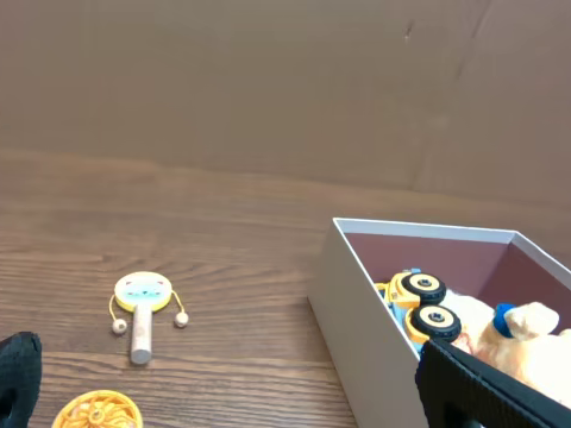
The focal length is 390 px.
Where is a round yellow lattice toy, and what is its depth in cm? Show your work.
Location: (102, 409)
Opposite edges: (62, 408), (138, 408)
Size in the image = 138 - 62 = 76 px
Actual size ≈ 4.4 cm
Depth = focal length · actual size / size in the image = 390 · 4.4 / 76 = 22.6 cm
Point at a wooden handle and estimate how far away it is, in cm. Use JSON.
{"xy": [142, 314], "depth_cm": 31.2}
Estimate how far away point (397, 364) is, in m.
0.228
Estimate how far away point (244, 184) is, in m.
0.584
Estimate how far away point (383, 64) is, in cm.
55.6
